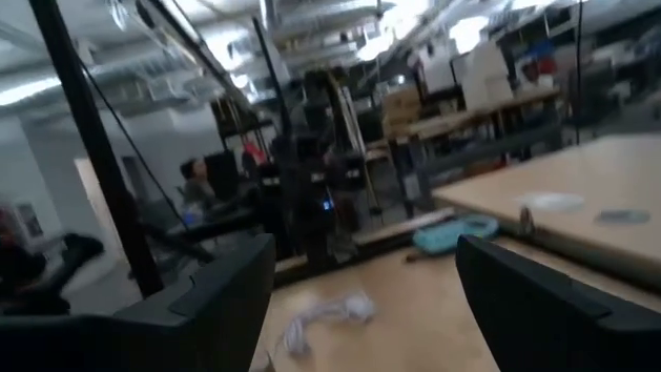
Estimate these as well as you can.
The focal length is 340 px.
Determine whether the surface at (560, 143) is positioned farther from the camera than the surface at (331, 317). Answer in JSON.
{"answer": true}
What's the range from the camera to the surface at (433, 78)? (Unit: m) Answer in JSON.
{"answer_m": 4.294}
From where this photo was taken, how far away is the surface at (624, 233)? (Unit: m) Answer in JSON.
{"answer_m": 0.548}
